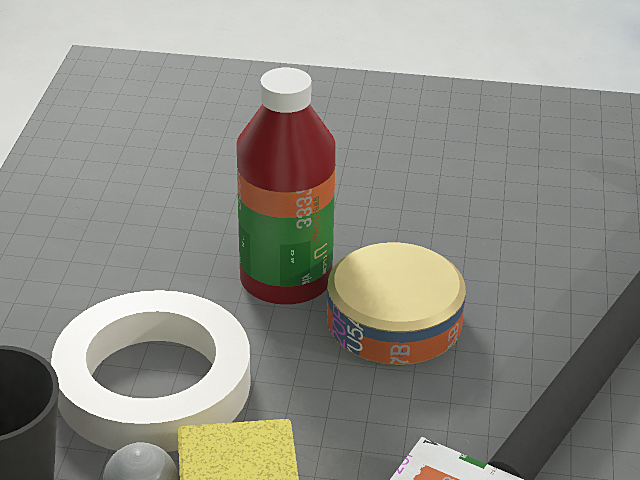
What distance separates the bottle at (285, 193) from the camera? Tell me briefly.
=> Maybe 824 mm.
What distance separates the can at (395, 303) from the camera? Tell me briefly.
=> Maybe 825 mm.
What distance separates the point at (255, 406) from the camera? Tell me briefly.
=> Maybe 803 mm.
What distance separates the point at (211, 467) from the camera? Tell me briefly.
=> Maybe 712 mm.
